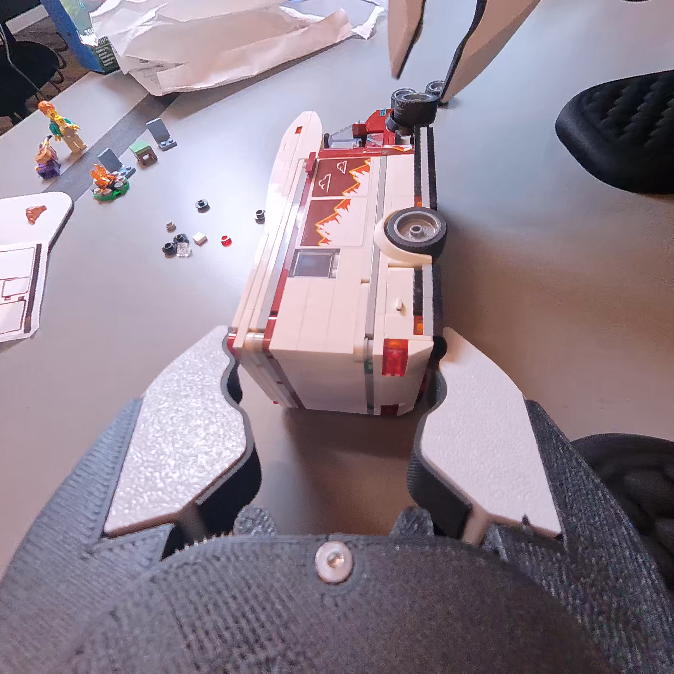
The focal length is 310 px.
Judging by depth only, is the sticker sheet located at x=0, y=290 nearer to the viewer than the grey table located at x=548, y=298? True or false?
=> false
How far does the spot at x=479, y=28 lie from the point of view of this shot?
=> ~155 mm
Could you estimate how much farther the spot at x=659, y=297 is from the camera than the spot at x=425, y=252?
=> ~56 mm
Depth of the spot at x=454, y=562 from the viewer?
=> ~49 mm
